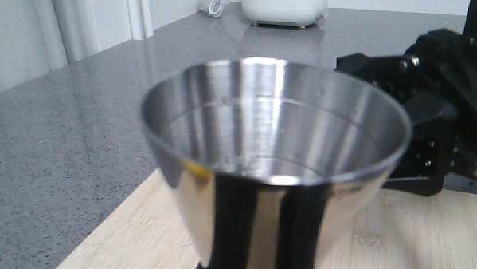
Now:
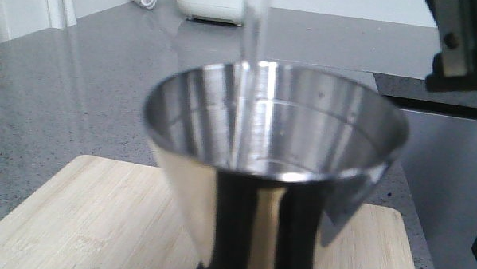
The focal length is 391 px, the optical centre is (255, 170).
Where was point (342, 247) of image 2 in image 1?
[429, 230]
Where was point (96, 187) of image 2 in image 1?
hidden
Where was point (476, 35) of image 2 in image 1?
moved
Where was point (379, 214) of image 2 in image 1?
[464, 199]
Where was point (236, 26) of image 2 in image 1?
[299, 29]
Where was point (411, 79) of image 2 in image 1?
out of view
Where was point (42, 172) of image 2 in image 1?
[146, 163]
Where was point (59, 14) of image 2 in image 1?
[139, 27]
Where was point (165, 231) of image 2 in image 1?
hidden
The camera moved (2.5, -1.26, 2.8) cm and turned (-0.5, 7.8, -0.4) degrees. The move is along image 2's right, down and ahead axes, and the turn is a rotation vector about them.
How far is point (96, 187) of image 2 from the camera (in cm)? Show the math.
Same point in image 1: hidden, so can't triangulate
Estimated depth: about 30.9 cm
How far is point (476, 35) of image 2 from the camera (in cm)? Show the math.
Same point in image 1: it moved, so can't triangulate
Estimated depth: about 10.4 cm
